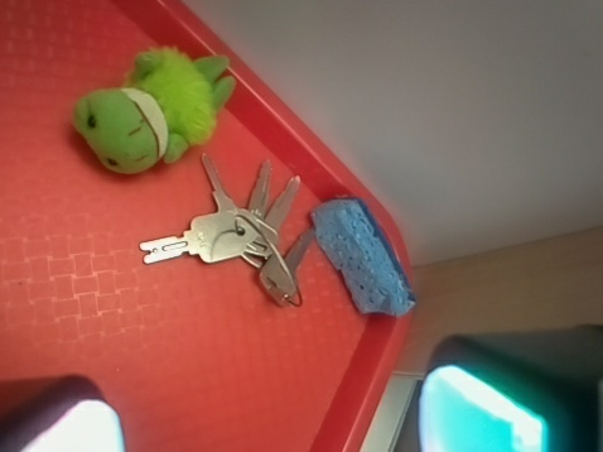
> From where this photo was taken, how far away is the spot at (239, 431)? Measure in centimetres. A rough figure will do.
18cm
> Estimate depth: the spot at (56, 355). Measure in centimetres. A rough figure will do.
14cm
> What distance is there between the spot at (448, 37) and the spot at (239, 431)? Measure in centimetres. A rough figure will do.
19cm
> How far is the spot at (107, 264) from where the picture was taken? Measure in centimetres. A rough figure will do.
16cm
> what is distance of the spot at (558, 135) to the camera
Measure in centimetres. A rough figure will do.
18cm
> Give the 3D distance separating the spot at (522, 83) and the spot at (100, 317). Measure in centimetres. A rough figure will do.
19cm
